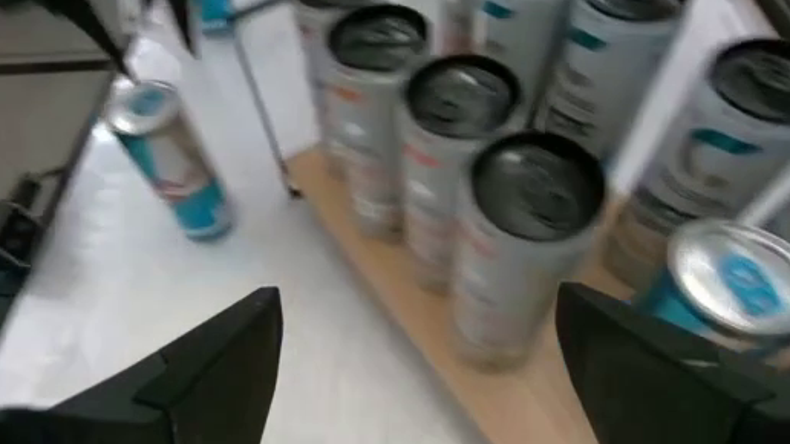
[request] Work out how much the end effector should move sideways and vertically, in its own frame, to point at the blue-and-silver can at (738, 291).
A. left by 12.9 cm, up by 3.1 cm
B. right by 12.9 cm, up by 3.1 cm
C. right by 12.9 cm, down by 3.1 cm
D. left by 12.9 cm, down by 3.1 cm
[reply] C
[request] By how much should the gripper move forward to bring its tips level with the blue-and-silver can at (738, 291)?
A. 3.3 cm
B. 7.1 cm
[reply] B
